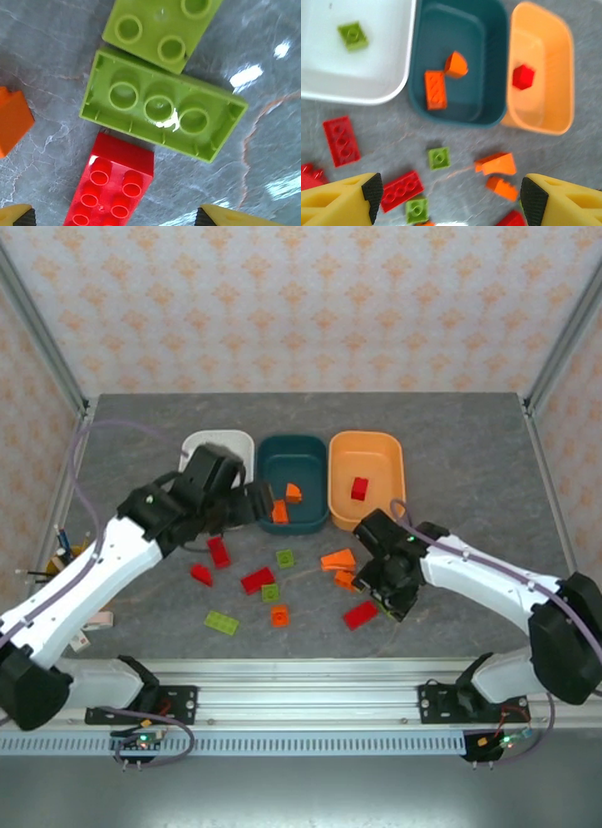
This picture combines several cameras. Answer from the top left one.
Question for the scene: gripper goes 6.5 cm ahead in its facing direction — is the small red studded plastic brick seen at (110, 187) still beyond it? True or false?
=> False
